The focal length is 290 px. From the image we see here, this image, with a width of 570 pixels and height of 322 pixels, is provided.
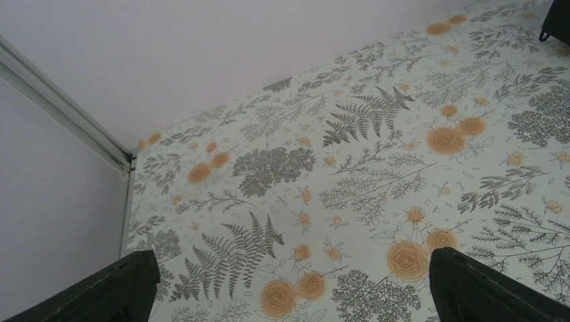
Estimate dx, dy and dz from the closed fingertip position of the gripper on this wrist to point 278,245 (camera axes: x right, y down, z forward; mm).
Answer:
(-11, 71, 262)

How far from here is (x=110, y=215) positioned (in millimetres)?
500

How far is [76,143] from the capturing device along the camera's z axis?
48.7cm

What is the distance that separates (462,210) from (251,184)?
0.270 meters

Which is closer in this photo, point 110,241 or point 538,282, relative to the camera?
point 538,282

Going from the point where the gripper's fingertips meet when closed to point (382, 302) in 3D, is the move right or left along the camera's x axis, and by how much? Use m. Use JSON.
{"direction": "right", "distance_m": 0.095}

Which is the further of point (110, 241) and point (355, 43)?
point (355, 43)

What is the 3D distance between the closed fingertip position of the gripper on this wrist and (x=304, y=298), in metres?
0.246

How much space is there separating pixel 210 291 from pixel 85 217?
25.0 centimetres

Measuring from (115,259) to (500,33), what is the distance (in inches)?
28.51

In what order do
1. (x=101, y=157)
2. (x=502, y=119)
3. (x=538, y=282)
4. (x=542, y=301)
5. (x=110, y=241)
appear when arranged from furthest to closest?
(x=101, y=157)
(x=110, y=241)
(x=502, y=119)
(x=538, y=282)
(x=542, y=301)

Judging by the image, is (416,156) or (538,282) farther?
(416,156)

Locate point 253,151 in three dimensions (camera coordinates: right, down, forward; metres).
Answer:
(-0.052, -0.014, 0.466)

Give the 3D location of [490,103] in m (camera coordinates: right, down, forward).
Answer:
(0.281, -0.078, 0.397)

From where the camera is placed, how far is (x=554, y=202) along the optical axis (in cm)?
30.1

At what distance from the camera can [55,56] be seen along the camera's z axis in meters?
0.431

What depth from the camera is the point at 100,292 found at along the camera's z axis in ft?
0.226

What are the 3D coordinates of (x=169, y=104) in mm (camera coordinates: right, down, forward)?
(-218, -103, 540)

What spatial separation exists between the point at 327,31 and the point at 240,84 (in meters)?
0.184

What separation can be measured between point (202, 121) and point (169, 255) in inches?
10.14

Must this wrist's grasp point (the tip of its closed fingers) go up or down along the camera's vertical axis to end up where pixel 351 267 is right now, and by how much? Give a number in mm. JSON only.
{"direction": "down", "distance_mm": 83}

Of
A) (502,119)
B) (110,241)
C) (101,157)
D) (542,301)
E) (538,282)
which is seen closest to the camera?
(542,301)

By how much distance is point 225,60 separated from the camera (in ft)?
1.662

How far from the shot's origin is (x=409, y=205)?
34.2 cm

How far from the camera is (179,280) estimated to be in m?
0.365

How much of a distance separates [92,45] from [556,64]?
67.4cm

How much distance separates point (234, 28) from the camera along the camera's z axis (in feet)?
1.542
